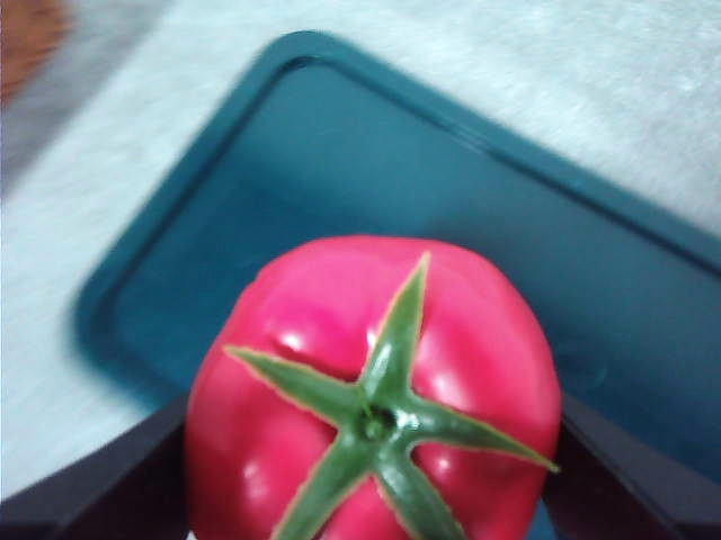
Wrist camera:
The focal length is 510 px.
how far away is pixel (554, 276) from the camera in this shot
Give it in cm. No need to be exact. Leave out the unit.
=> 18
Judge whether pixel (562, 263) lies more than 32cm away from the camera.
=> no
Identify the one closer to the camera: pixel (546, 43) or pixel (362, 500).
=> pixel (362, 500)
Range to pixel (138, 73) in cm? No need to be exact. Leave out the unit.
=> 22
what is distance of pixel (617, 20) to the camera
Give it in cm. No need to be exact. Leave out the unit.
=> 20
